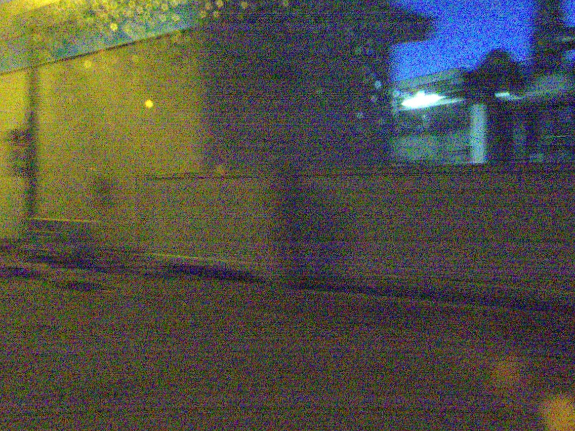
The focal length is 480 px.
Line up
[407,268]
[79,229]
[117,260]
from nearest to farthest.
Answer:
[407,268] < [79,229] < [117,260]

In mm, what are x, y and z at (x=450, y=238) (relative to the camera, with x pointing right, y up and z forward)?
(2514, -340, 7534)

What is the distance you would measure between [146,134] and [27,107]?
5.80m

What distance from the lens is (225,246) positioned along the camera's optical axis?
32.1 ft

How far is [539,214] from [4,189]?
17.0 m

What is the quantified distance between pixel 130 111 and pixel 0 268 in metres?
5.58

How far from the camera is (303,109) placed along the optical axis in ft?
43.7

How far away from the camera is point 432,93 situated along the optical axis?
25744 mm

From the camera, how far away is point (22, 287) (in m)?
8.47

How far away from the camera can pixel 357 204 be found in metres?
8.26

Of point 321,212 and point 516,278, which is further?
point 321,212

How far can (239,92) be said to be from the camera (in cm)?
1199

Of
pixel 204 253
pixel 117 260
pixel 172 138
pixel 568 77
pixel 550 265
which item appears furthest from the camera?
pixel 568 77

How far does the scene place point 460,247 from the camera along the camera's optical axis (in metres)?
7.46

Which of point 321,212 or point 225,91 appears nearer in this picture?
point 321,212

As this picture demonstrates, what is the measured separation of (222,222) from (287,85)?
487 cm

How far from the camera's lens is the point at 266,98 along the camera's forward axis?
12.6 metres

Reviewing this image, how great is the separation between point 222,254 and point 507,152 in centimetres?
2053

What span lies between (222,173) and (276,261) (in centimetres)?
216

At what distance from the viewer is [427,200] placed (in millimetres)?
7692

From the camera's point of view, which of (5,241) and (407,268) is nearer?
(407,268)

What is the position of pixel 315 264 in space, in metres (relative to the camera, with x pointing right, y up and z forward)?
(0.50, -0.83, 8.64)

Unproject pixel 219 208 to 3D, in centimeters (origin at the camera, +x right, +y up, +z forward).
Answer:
(-139, 14, 983)
